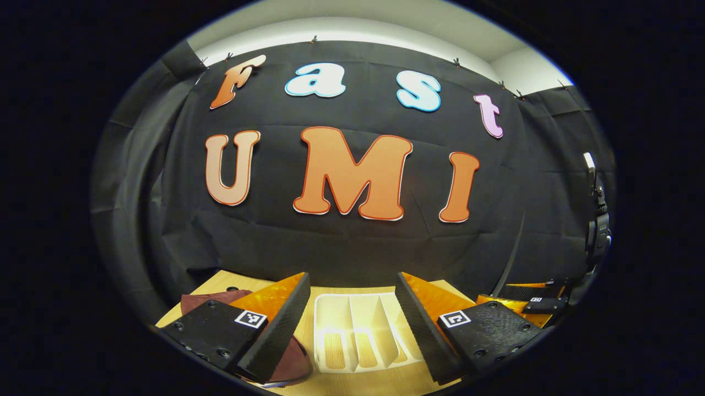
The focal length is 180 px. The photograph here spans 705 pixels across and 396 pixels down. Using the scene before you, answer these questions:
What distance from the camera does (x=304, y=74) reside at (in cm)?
50.9

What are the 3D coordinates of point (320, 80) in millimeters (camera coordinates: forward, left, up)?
(509, 118, 520)

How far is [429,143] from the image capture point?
1.823 ft

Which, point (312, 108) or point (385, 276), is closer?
point (312, 108)

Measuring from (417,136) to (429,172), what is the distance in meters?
0.15

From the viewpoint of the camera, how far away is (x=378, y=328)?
39.8 cm

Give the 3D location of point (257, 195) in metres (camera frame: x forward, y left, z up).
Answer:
(0.557, 0.330, 0.025)

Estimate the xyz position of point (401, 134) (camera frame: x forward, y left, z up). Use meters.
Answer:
(0.545, -0.169, 0.261)

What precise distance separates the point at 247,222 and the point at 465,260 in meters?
1.01

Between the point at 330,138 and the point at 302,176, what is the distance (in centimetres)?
16.8

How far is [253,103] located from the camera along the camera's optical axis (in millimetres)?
500

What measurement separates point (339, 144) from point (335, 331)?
685mm

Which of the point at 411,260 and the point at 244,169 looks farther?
the point at 411,260

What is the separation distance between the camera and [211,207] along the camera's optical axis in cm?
56.0

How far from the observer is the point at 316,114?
52.4cm

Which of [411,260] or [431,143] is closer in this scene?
[431,143]

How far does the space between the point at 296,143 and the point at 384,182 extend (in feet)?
1.08

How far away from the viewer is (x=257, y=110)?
0.51 m

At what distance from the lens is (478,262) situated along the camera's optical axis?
719 mm

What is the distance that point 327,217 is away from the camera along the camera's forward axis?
0.59 meters

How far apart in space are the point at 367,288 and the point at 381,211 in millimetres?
416
